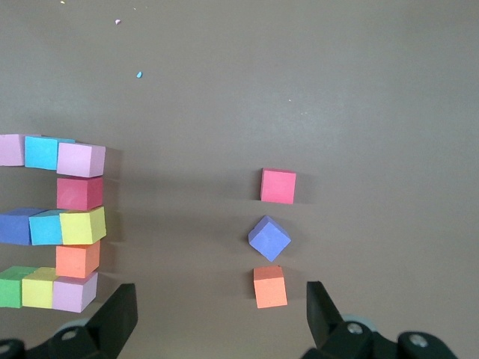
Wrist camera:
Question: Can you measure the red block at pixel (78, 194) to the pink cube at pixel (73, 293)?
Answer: ~203 millimetres.

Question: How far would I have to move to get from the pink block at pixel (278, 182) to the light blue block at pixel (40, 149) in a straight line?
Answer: ~451 millimetres.

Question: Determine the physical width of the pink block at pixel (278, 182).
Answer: ~61 millimetres.

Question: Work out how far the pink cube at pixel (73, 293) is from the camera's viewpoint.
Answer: ~571 millimetres.

